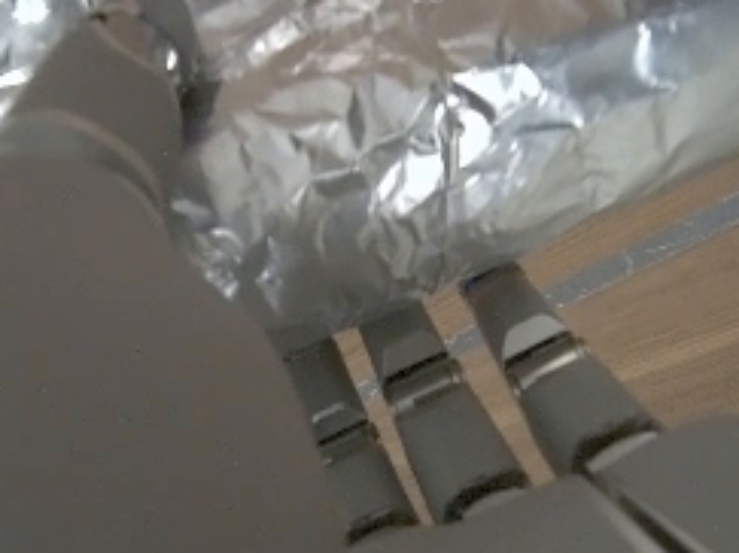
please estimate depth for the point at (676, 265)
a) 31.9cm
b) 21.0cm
a
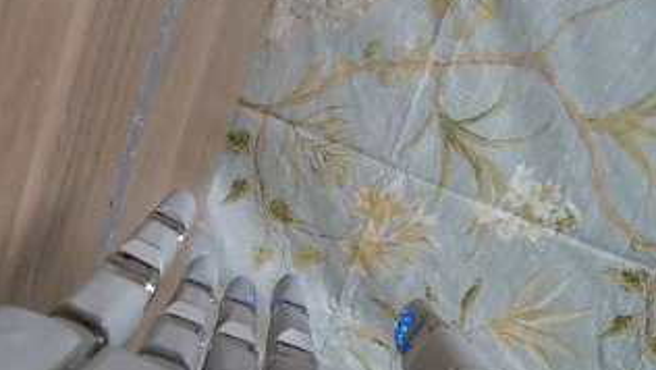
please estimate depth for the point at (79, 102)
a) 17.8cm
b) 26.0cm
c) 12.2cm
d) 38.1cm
a
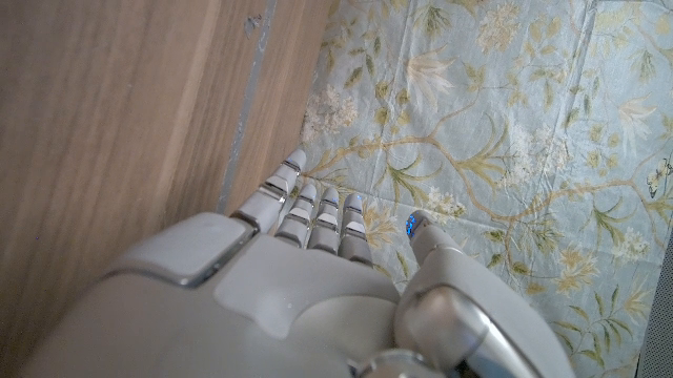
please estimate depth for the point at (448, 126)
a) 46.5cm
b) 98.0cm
a
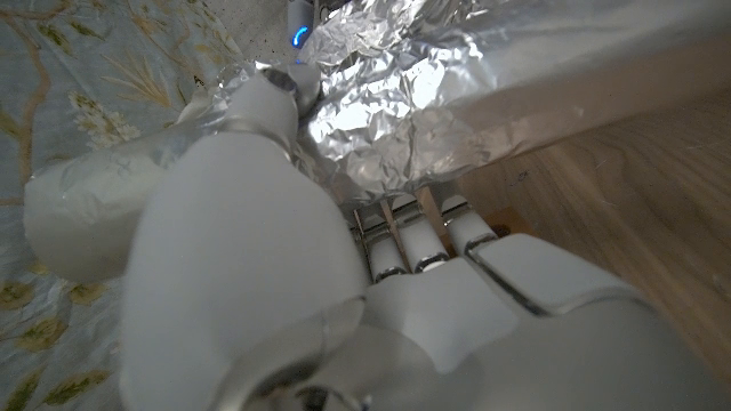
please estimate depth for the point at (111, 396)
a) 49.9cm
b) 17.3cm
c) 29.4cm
c
